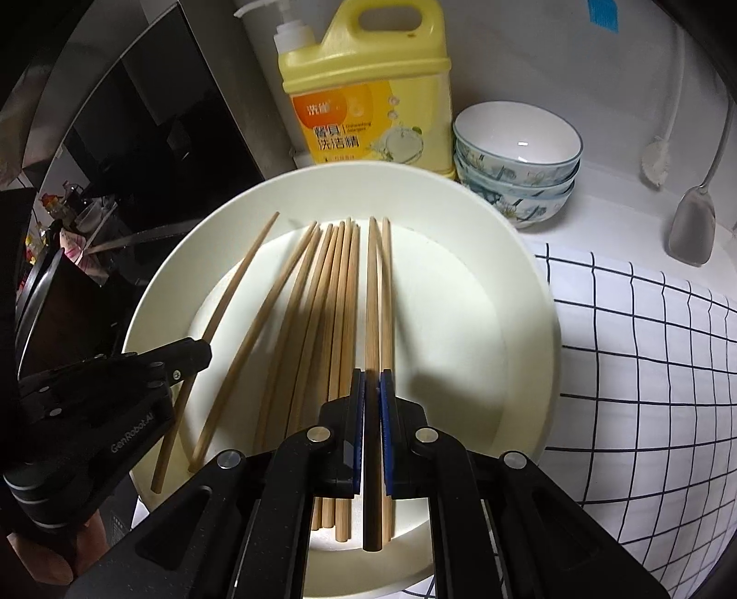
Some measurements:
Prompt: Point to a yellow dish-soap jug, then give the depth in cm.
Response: [368, 106], 18.3cm

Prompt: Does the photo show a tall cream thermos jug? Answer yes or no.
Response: no

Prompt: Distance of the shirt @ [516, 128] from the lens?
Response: I can't spot any shirt.

